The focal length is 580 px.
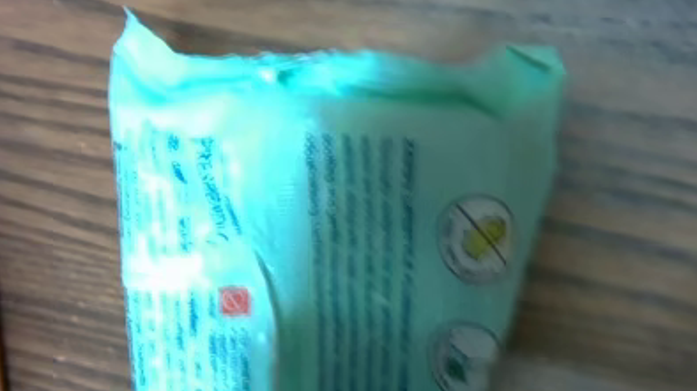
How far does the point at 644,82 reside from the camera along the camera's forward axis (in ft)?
0.337

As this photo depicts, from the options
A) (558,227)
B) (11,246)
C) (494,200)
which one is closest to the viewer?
(494,200)

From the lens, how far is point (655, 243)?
10.5cm

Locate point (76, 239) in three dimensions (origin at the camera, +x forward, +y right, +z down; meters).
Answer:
(0.134, -0.061, 0.010)

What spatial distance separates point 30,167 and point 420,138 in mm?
95

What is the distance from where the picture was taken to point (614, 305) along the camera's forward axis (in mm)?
108

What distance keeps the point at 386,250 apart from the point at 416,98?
0.081 ft

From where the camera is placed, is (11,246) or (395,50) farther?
(11,246)

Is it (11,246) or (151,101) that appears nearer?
(151,101)

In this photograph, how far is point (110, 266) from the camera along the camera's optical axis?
13.2 centimetres

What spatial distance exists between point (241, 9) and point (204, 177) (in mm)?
40

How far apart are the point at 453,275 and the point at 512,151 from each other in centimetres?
2.2

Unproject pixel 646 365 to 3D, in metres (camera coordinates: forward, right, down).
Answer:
(0.107, 0.059, 0.033)

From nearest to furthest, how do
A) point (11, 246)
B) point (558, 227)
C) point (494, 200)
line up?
1. point (494, 200)
2. point (558, 227)
3. point (11, 246)

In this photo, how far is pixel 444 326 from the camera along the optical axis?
94 mm

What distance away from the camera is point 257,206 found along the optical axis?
9.8 cm

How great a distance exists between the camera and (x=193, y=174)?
0.326 ft

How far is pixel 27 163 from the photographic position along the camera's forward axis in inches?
5.31

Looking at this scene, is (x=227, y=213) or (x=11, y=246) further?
(x=11, y=246)

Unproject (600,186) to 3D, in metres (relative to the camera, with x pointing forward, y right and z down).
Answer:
(0.106, 0.048, -0.002)

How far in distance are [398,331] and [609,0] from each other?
71 mm

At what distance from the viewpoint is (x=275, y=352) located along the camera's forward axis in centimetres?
10.2

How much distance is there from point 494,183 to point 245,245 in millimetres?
43
